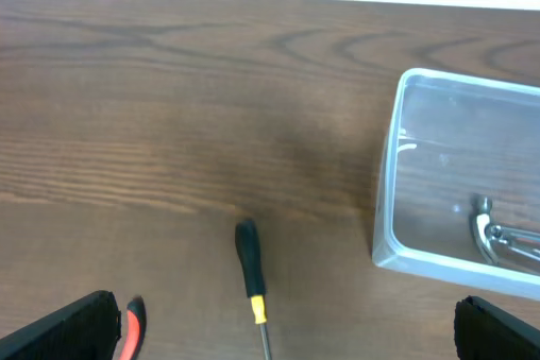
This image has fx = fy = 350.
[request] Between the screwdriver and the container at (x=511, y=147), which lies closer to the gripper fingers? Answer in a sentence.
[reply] The fingertips lie closer to one of the screwdriver and the container: the screwdriver.
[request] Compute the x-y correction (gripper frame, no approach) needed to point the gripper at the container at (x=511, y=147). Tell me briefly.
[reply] It's 26.2 cm right and 5.8 cm down.
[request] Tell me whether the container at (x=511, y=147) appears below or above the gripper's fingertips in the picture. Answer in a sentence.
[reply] The container at (x=511, y=147) appears above the gripper's fingertips in the picture.
